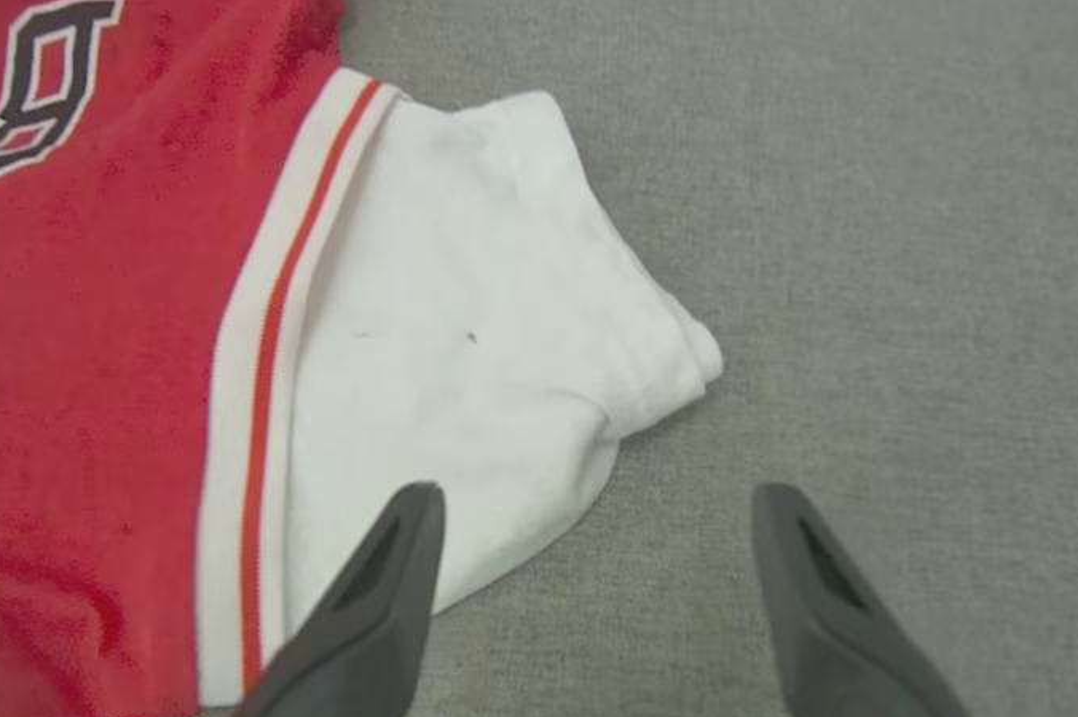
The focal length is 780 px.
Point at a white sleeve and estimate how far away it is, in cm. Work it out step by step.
Position in the image: (503, 346)
Edges: (335, 239), (542, 547)
Size in the image = sqrt((542 - 335)**2 + (547 - 239)**2) = 371 px
Physical size ~ 9.2 cm
Distance from the camera = focal length * physical size / size in the image = 780 * 9.2 / 371 = 19.3 cm
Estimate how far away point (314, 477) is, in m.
0.17
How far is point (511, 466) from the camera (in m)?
0.17
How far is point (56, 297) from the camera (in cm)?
18.3
